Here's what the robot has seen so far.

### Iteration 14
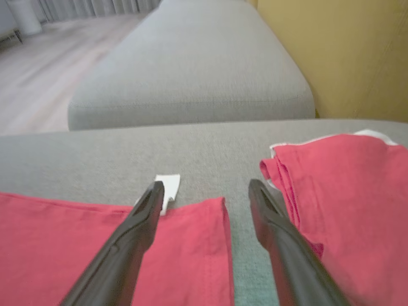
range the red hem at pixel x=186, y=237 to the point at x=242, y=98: 32.9 cm
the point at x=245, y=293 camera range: 13.0 cm
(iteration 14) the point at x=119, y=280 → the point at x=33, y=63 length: 228.2 cm
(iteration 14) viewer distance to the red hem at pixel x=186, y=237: 15.6 cm

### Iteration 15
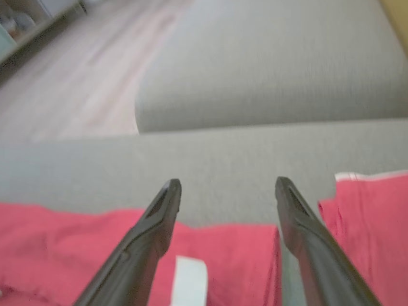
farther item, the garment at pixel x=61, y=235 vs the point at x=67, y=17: the point at x=67, y=17
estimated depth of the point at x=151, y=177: 30.4 cm
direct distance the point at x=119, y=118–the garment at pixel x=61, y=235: 94.1 cm
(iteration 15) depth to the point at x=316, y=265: 6.3 cm
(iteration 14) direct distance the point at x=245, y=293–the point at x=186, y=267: 4.3 cm

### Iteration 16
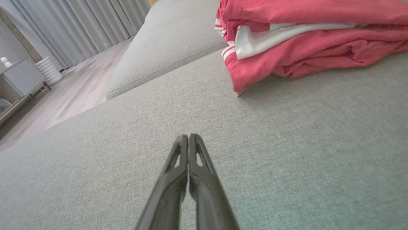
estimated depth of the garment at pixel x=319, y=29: 21.3 cm
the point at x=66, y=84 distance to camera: 251.9 cm
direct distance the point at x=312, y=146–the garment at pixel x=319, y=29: 12.3 cm
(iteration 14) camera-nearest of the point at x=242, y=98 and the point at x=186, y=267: the point at x=186, y=267
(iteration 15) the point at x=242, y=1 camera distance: 62.7 cm

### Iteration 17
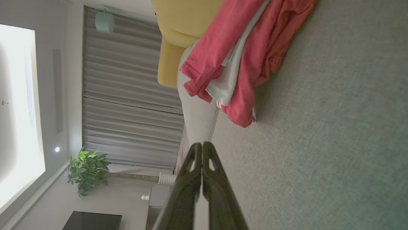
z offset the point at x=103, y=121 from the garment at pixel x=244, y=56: 344.6 cm
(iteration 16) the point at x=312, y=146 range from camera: 16.4 cm
